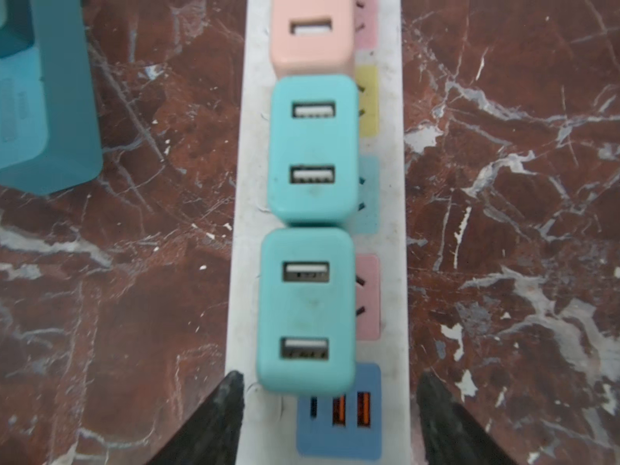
Is the teal plug at 307,278 narrow enough for a parallel gripper with a 1 centimeter stroke? True or false? Answer: False.
Moving the white power strip at 268,430 so it sits at the teal plug at 307,278: farther from the camera, or closer to the camera? Answer: closer
If the teal plug at 307,278 marks the destination, how far should the pink socket at 312,30 travel left/right, up/down and forward/back as the camera sees it? In cm, please. Roughly is fine. Answer: left 0 / down 7 / back 1
To put the pink socket at 312,30 at the white power strip at 268,430, which way in the frame must it move? Answer with up or down. Answer: down
